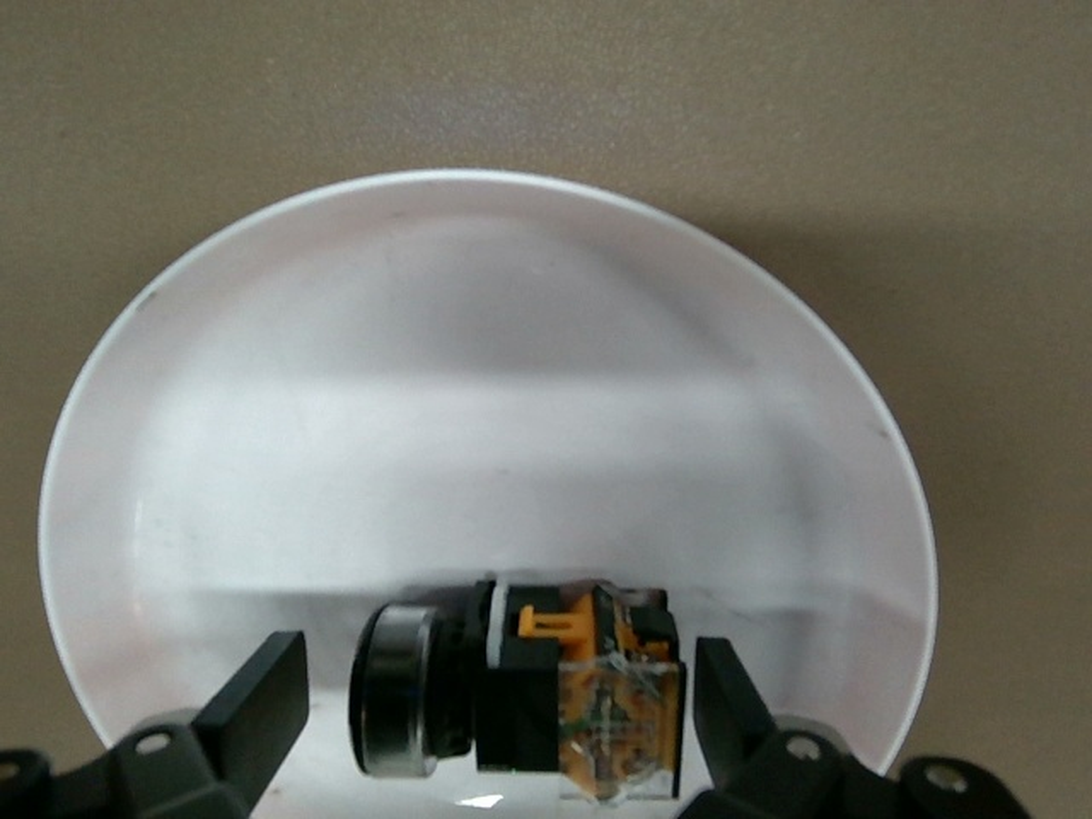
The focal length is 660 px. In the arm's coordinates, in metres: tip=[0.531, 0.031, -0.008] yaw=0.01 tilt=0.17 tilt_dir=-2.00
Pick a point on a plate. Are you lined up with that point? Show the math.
Plate: pixel (418, 379)
Going straight down, the gripper lands at: (506, 652)
Error right in the picture ≈ -0.015 m
Error up in the picture ≈ 0.071 m
Picture right, in the arm's axes = (cos(yaw), sin(yaw)) = (cos(0.01), sin(0.01)) = (1.000, 0.010)
Picture up, in the arm's axes = (-sin(yaw), cos(yaw)) = (-0.010, 1.000)
Move = error right × picture right + error up × picture up = -0.015 × (1.000, 0.010) + 0.071 × (-0.010, 1.000) = (-0.016, 0.071) m
Target = tip + move = (0.531, 0.031) + (-0.016, 0.071) = (0.515, 0.102) m
Distance to move = √((-0.016)² + 0.071²) = 0.073 m
Lined up (within 0.02 m)? 0.073 ≥ 0.02, so no
